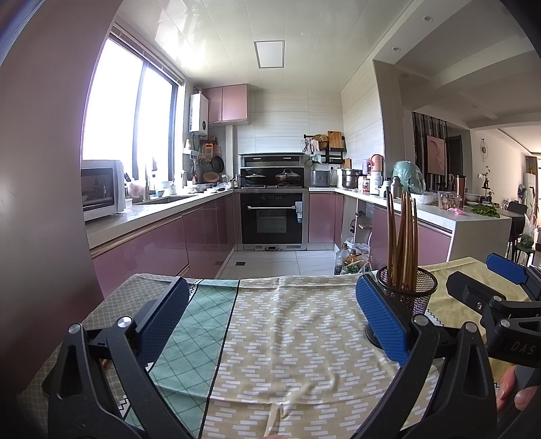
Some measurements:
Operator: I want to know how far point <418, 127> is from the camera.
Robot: 2.76 m
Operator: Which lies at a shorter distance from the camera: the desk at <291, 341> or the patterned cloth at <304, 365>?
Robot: the patterned cloth
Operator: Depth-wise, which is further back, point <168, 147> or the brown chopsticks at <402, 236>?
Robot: point <168, 147>
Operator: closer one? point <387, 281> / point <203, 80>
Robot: point <387, 281>
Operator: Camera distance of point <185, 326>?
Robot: 0.27 m
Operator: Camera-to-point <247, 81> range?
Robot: 2.42 m
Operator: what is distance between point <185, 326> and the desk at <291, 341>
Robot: 0.16 m
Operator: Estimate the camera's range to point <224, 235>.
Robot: 2.15 m
